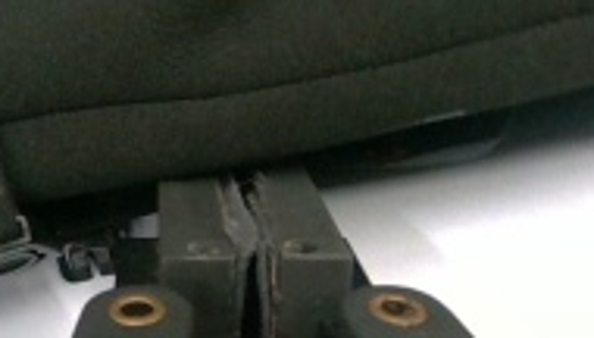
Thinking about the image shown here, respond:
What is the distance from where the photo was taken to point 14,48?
0.091 metres

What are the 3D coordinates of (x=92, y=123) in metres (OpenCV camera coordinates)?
(-0.026, -0.006, 0.085)

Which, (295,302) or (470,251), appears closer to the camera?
(295,302)

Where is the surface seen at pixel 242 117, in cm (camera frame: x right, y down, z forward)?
(-0.7, -0.6, 8.5)

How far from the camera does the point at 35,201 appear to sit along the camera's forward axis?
0.086 metres

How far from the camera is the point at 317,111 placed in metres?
0.086

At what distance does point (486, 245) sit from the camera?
0.395ft

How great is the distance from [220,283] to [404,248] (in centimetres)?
5.5

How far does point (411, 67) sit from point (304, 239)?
27 mm

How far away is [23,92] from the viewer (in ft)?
0.299

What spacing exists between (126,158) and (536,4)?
0.055 metres

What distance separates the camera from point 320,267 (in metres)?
0.072

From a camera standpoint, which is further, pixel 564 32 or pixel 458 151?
pixel 458 151

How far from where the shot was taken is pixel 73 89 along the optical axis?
3.53 inches

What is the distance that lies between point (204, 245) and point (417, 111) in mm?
33

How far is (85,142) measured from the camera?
84 mm

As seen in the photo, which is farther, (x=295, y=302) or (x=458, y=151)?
(x=458, y=151)

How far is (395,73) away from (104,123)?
3.7 cm

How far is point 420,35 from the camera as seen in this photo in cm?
8.8

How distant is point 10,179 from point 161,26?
29 millimetres

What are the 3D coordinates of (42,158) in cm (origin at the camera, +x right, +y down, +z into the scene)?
(-3.5, -0.1, 8.8)
